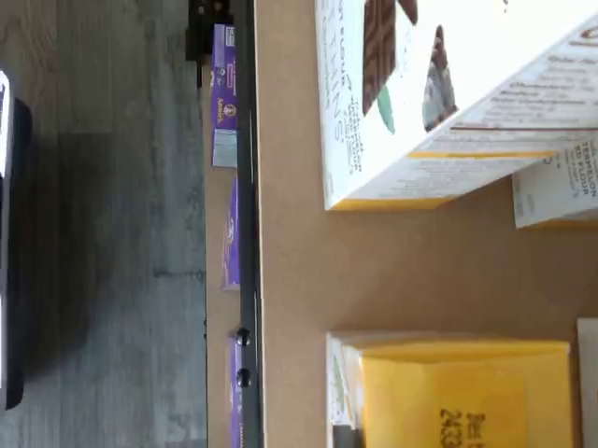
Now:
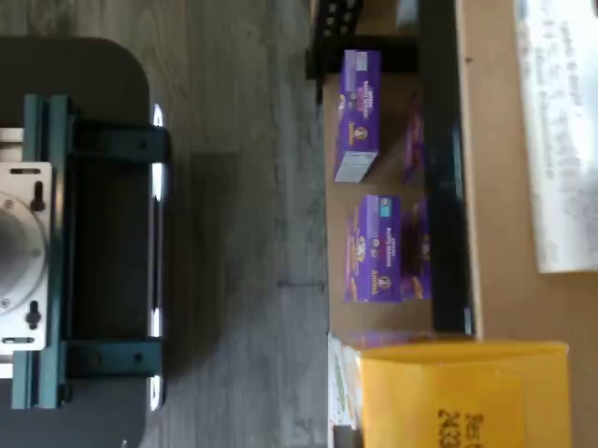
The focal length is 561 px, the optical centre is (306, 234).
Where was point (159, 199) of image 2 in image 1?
[1, 173]
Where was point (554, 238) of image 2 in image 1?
[332, 170]
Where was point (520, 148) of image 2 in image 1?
[310, 82]
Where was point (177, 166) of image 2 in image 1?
[42, 148]
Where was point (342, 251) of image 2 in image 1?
[221, 237]
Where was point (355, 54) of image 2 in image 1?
[224, 29]
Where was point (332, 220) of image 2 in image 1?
[210, 205]
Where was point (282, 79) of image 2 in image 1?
[161, 59]
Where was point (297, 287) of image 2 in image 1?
[175, 276]
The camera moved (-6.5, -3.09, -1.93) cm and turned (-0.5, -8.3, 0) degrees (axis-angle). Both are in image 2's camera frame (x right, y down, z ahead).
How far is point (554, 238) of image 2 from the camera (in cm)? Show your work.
Match in image 1: (332, 170)
Lens distortion: small
With the camera's turn undone = (332, 170) rotated by (0.5, 8.3, 0) degrees = (415, 164)
Shift in x = 415 - 554 = -139 px
Pixels from centre = 415 - 306 = 109 px
Depth = (focal length * move right - pixels from centre * move ahead) / shift = (561 * (-6.5) - 109 * (-1.93)) / (-139) = (-3646.5 - (-210.37)) / (-139) = -3436.13 / (-139) = 24.7 cm
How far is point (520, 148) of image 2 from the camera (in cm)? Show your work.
Match in image 1: (310, 82)
Lens distortion: small
With the camera's turn undone = (310, 82) rotated by (0.5, 8.3, 0) degrees = (392, 75)
Shift in x = 392 - 520 = -128 px
Pixels from centre = 392 - 306 = 86 px
Depth = (focal length * move right - pixels from centre * move ahead) / shift = (561 * (-6.5) - 86 * (-1.93)) / (-128) = (-3646.5 - (-165.98)) / (-128) = -3480.52 / (-128) = 27.2 cm
